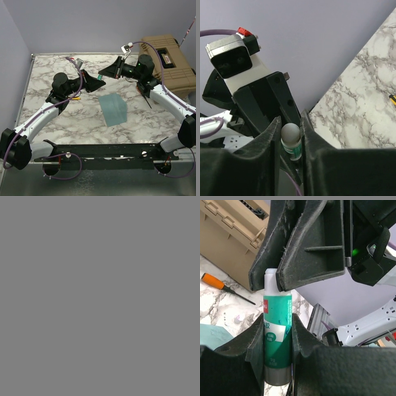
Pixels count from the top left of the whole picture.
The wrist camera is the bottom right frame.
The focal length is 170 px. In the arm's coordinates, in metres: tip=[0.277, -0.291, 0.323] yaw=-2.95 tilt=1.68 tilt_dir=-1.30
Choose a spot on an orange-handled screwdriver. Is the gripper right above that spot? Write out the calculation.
Orange-handled screwdriver: at (213, 281)
Where the gripper would land: (279, 317)
Gap right in the image: about -0.054 m
Gap up in the image: about 0.297 m
Image right, in the arm's axes = (cos(yaw), sin(yaw)) = (cos(-2.95), sin(-2.95)) = (-0.982, -0.190)
Image up, in the arm's axes = (-sin(yaw), cos(yaw)) = (0.190, -0.982)
Move = gap right * image right + gap up * image up = -0.054 * (-0.982, -0.190) + 0.297 * (0.190, -0.982) = (0.109, -0.281) m
Goal = tip + move = (0.277, -0.291) + (0.109, -0.281) = (0.386, -0.572) m
Length of the move = sqrt(0.109^2 + (-0.281)^2) = 0.301 m
Lined up (within 0.02 m)? 0.301 >= 0.02, so no
